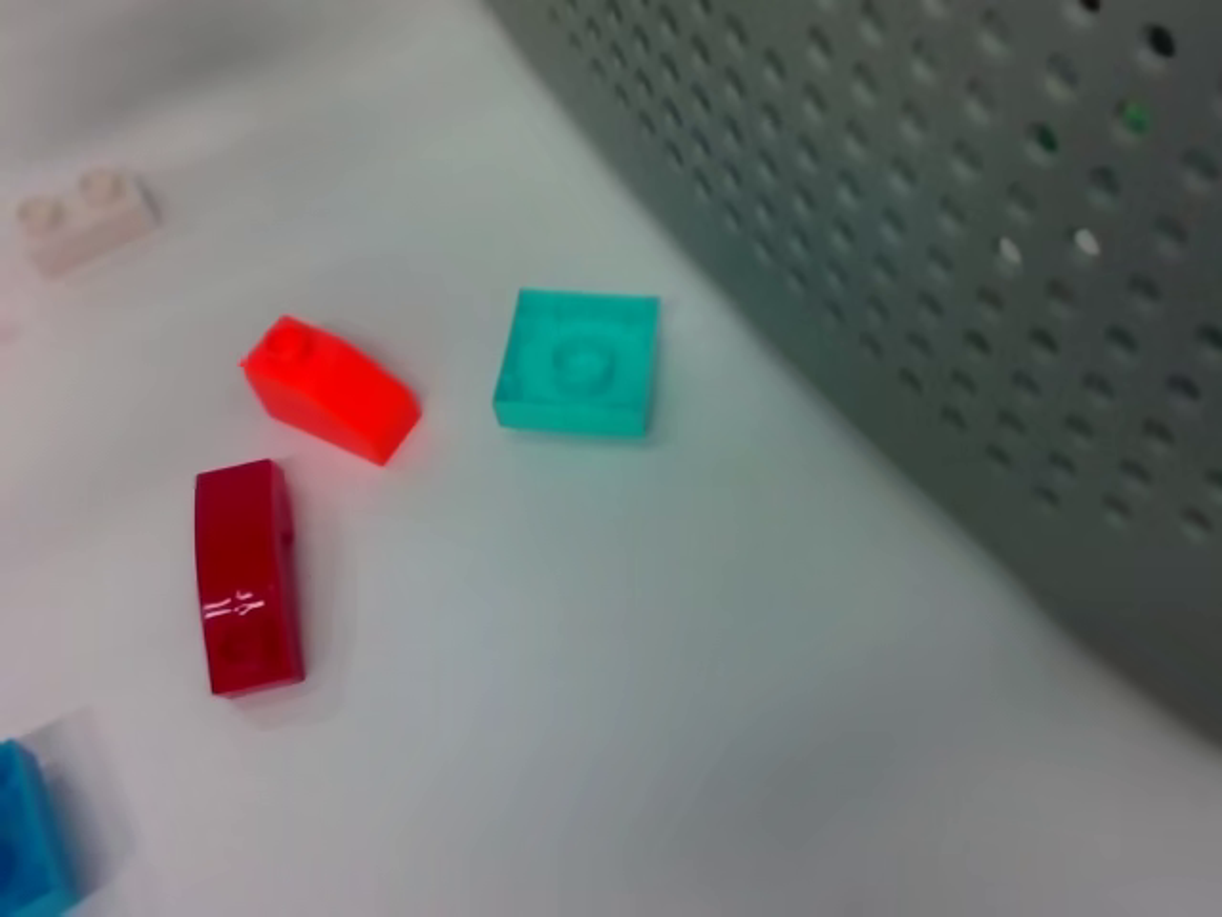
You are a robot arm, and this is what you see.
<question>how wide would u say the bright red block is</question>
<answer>2 cm.</answer>
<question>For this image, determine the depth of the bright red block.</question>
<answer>24 cm.</answer>
